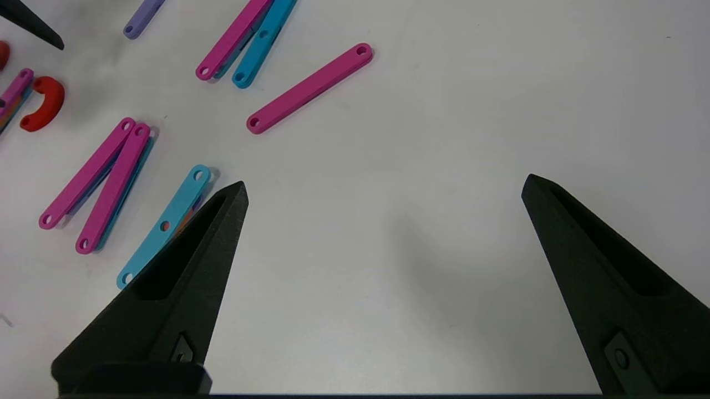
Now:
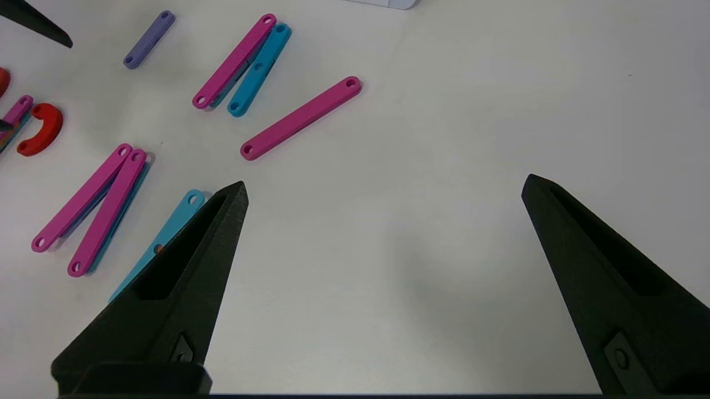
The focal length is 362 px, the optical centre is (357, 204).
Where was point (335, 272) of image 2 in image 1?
[347, 250]
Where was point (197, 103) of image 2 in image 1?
[201, 74]
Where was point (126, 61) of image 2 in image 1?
[126, 30]
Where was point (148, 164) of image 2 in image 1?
[153, 138]
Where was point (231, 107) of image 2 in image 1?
[235, 78]
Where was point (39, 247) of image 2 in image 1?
[46, 224]
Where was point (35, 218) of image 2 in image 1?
[41, 195]
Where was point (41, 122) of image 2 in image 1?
[42, 96]
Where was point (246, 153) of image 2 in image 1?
[252, 126]
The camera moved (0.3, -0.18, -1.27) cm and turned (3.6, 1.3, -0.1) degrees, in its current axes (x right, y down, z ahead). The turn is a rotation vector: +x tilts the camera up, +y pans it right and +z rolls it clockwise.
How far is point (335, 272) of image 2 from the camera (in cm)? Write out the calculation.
Match in image 1: (347, 250)
Lens distortion: small
Corrected for the turn = (347, 250) rotated by (-3.6, -1.3, 0.1) degrees = (339, 273)
Parallax in x = 339 − 335 = 4 px, too small to triangulate
Estimated depth ≈ 27.4 cm
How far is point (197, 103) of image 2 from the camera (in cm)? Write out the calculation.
Match in image 1: (201, 74)
Lens distortion: small
Corrected for the turn = (201, 74) rotated by (-3.6, -1.3, 0.1) degrees = (195, 98)
Parallax in y = 98 − 103 = -5 px, too small to triangulate
Estimated depth ≈ 36.1 cm
